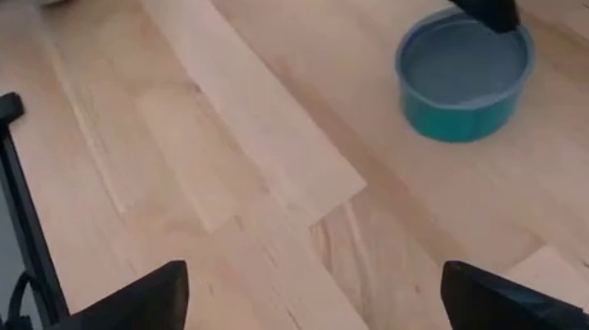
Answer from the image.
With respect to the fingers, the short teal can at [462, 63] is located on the right.
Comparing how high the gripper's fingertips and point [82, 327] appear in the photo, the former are higher.
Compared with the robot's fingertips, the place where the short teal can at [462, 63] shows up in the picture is higher.
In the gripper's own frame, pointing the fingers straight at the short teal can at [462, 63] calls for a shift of 0.081 m right and 0.050 m up.
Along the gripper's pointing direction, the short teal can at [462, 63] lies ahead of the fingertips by 0.128 m.
